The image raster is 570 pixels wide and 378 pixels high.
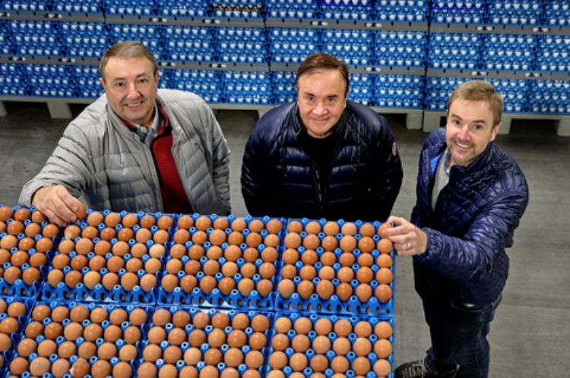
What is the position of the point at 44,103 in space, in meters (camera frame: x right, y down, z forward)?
(-3.09, -1.10, 8.00)

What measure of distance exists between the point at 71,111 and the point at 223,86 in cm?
206

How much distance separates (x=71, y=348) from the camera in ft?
9.36

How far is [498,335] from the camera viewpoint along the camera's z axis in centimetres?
518

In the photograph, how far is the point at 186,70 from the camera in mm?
7078

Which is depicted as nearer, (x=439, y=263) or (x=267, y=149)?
(x=439, y=263)

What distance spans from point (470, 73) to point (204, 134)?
3680 millimetres

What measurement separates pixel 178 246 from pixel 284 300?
2.09ft

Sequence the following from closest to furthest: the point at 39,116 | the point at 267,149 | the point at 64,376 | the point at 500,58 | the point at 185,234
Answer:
the point at 64,376 → the point at 185,234 → the point at 267,149 → the point at 500,58 → the point at 39,116

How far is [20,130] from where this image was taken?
7.59 m

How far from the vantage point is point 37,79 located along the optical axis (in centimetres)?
736

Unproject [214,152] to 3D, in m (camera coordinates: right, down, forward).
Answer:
(-0.49, -0.25, 4.34)

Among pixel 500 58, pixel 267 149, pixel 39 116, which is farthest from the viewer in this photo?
pixel 39 116

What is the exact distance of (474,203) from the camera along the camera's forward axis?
3.43 meters

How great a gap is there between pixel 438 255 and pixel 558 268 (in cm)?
313

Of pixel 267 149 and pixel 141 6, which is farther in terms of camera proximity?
pixel 141 6

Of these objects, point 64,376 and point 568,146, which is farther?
point 568,146

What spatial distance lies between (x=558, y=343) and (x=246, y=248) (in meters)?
3.18

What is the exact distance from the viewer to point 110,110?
3770 millimetres

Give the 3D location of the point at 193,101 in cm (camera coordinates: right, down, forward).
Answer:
(-60, -58, 409)

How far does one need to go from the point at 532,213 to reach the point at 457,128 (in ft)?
10.8

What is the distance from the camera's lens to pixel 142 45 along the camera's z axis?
374 centimetres

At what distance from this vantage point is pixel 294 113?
384 centimetres
